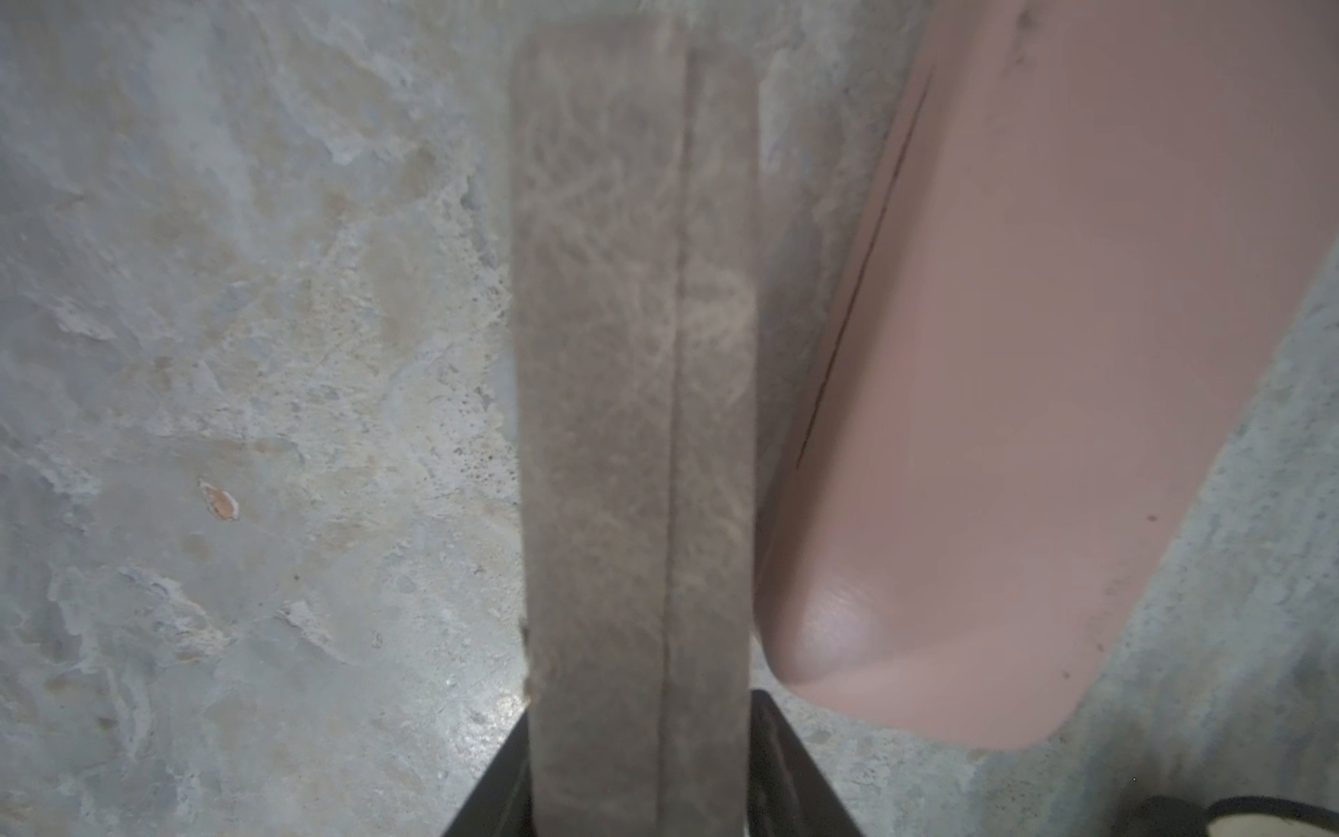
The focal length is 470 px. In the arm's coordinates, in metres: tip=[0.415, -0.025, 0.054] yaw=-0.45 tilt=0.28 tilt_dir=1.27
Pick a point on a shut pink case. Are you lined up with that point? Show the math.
Shut pink case: at (1013, 362)
Where the gripper would land: (661, 603)
Error right in the picture: about 0.067 m
Error up in the picture: about 0.063 m
Picture right, in the arm's axes = (cos(yaw), sin(yaw)) = (cos(-0.45), sin(-0.45)) = (0.900, -0.435)
Picture up, in the arm's axes = (-sin(yaw), cos(yaw)) = (0.435, 0.900)
Move = error right * picture right + error up * picture up = 0.067 * (0.900, -0.435) + 0.063 * (0.435, 0.900) = (0.088, 0.028) m
Target = tip + move = (0.415, -0.025) + (0.088, 0.028) = (0.503, 0.003) m
Distance to move = sqrt(0.088^2 + 0.028^2) = 0.092 m
Lined up (within 0.02 m)? 0.092 >= 0.02, so no
